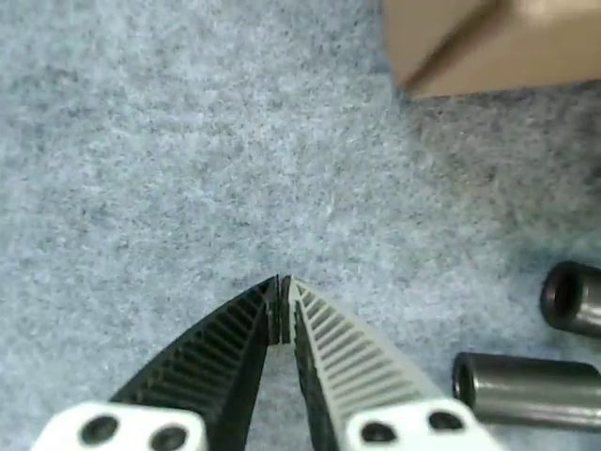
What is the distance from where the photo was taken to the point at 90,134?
120 mm

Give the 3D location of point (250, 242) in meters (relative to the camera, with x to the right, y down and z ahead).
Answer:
(-0.015, 0.005, 0.122)

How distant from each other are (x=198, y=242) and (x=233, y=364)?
0.139 feet

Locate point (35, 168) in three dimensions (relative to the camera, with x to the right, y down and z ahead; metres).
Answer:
(-0.077, -0.016, 0.123)

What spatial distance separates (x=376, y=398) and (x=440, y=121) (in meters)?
0.073

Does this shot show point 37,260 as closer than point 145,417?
No

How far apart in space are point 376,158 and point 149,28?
2.78 inches

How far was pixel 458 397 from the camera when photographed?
4.76 inches

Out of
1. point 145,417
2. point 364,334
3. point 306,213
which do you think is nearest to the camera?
point 145,417

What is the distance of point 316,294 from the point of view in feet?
0.369

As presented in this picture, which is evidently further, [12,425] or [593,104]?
[12,425]

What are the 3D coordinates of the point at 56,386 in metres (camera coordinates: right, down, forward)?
(-0.076, 0.051, 0.133)

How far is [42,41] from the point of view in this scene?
4.62 inches

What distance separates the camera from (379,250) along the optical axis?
0.395 ft

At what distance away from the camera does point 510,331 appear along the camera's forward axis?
0.122 meters

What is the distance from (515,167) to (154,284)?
107 millimetres

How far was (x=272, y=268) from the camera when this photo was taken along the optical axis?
0.123m

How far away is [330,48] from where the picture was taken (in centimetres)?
11.3

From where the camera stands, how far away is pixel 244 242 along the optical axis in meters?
0.122

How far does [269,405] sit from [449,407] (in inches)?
2.71

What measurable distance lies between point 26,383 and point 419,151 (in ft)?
0.456

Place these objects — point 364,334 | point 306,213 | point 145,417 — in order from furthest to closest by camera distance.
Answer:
point 306,213 > point 364,334 > point 145,417

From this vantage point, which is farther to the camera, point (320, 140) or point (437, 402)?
point (320, 140)
